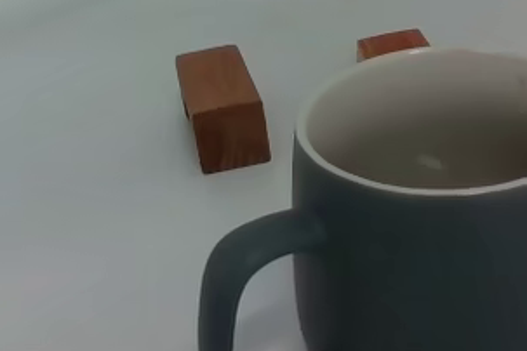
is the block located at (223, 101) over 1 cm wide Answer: Yes.
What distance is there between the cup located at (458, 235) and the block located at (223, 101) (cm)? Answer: 18
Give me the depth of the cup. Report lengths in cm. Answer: 25
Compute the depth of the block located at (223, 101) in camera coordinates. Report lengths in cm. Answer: 43
